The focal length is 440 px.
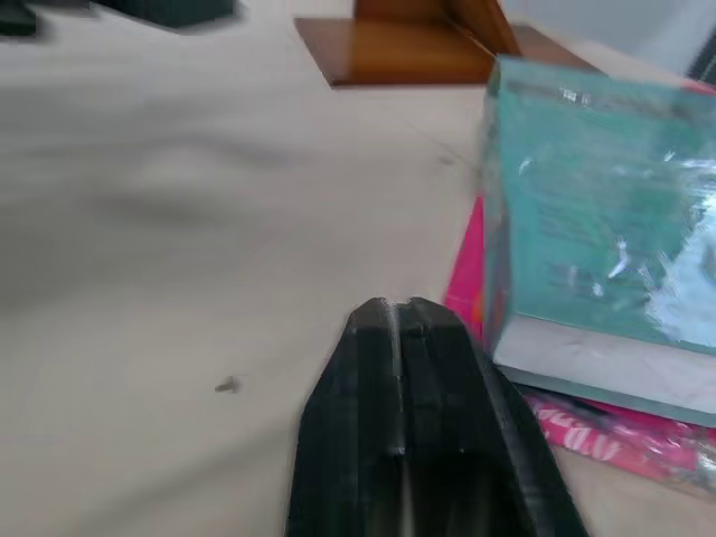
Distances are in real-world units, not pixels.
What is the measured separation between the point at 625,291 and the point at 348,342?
85 mm

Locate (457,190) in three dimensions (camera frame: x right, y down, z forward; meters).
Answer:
(0.063, -0.047, 0.267)

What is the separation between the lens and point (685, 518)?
0.14m

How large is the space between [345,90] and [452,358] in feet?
1.09

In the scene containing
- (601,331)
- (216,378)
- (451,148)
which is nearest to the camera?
(601,331)

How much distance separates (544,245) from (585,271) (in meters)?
0.01

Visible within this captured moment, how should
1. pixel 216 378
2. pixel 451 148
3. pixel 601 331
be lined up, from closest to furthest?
pixel 601 331 < pixel 216 378 < pixel 451 148

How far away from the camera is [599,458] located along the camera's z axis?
0.461ft

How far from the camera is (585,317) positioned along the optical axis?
0.11 meters

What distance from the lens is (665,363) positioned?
0.366 ft

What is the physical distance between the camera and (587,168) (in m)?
0.17

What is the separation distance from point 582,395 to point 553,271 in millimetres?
38

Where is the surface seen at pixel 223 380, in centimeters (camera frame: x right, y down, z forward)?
(-4.8, 4.2, 16.4)

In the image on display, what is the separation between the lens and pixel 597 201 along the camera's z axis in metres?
0.15

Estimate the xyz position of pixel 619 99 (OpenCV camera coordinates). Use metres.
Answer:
(0.135, -0.086, 0.222)

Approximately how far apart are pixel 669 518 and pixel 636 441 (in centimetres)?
2.6

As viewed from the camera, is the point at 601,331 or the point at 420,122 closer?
the point at 601,331

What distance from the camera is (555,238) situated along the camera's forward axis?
13.0 centimetres

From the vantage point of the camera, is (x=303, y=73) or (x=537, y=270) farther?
(x=303, y=73)

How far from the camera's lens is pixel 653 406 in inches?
4.93

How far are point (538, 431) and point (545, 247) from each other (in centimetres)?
7.6

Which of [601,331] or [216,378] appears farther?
[216,378]

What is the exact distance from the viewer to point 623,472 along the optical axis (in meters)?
0.14
